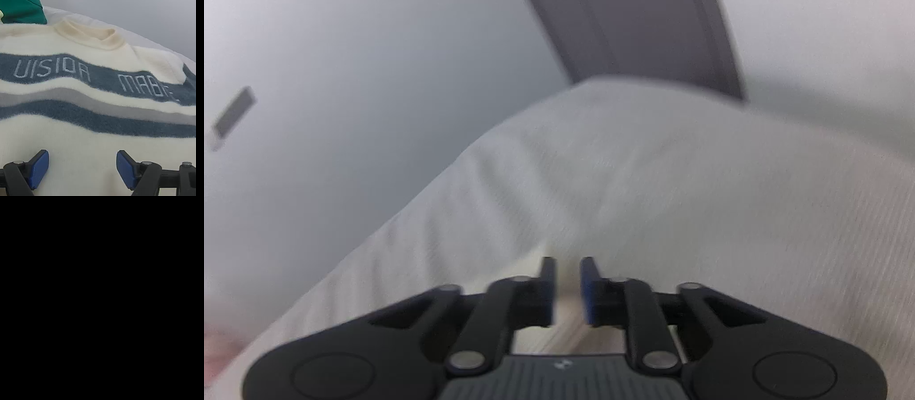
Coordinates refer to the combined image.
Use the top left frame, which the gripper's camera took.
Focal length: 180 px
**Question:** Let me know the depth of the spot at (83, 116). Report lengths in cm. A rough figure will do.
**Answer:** 23 centimeters.

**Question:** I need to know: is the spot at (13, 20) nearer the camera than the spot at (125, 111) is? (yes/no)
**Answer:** No.

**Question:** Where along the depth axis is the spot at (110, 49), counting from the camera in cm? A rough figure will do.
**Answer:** 47 centimeters.

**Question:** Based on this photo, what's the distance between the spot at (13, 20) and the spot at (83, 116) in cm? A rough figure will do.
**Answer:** 38 centimeters.

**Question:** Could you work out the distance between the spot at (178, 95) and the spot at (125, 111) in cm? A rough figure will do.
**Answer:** 18 centimeters.

